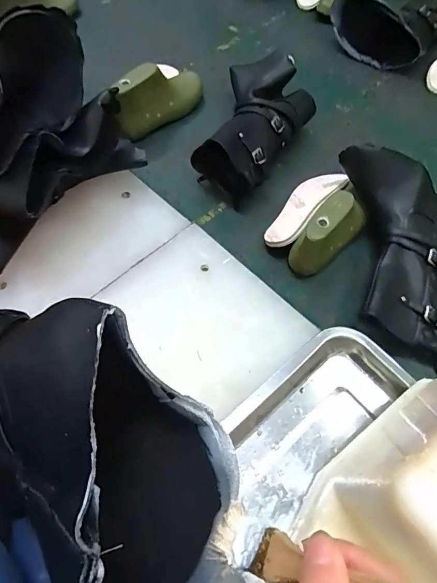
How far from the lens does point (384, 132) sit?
664mm

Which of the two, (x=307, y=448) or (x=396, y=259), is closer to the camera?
(x=307, y=448)

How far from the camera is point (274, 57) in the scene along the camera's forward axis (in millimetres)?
641

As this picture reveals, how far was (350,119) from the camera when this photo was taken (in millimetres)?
684

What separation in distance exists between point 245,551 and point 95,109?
16.65 inches

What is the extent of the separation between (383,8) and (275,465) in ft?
2.589

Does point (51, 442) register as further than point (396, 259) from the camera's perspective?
No

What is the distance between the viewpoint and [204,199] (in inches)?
22.86

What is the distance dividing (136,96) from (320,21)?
51.4 centimetres

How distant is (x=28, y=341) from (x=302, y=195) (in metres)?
0.475

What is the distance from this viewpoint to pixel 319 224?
1.498 feet

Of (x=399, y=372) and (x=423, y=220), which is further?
(x=423, y=220)

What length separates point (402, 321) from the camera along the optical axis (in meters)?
0.447

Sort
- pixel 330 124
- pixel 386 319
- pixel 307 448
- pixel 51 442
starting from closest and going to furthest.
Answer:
pixel 51 442 → pixel 307 448 → pixel 386 319 → pixel 330 124

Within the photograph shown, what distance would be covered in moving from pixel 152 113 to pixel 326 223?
340mm

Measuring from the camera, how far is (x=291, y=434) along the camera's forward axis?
0.371 m

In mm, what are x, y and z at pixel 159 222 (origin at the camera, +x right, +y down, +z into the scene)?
(-74, -87, 488)

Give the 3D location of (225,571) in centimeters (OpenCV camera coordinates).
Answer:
(0.6, 22.8, 31.4)

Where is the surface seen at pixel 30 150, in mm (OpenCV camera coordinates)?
(-183, -137, 375)

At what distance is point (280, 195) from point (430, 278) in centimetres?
23.0

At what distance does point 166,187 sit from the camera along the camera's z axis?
58.0 centimetres

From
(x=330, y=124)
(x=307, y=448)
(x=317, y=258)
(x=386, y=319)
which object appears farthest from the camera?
(x=330, y=124)

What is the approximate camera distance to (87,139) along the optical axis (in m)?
0.415
